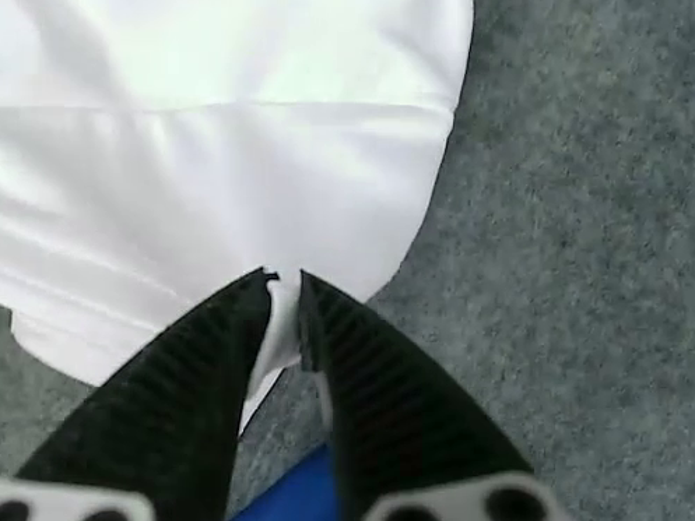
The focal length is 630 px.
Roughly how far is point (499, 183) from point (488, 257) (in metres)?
0.033

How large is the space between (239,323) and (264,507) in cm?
19.5

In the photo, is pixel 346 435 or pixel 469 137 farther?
pixel 469 137

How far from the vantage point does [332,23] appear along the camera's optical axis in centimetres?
23.3

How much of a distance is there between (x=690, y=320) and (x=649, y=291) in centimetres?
2.7

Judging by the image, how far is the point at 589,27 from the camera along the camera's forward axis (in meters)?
0.278

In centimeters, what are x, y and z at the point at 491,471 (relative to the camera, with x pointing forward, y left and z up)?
(8.5, -1.8, -2.7)

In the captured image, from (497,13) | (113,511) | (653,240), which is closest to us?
(113,511)

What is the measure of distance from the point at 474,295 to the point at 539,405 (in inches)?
2.45

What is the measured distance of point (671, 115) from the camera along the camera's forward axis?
0.966 ft

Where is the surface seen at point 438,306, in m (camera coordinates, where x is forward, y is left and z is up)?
(0.289, -0.040, -0.020)

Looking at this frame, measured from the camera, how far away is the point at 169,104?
0.744 feet

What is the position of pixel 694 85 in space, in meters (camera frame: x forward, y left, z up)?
(0.294, -0.155, 0.079)

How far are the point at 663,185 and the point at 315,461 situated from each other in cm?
20.1

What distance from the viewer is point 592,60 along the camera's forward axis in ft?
0.922

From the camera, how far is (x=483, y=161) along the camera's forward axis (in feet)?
0.918

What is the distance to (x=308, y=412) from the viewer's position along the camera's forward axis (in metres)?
0.287

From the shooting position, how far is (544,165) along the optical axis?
11.22 inches

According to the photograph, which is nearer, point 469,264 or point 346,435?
point 346,435

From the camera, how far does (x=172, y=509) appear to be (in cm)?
7.9

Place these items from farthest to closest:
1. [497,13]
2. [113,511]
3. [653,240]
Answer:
[653,240] > [497,13] > [113,511]

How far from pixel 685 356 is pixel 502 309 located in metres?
0.097
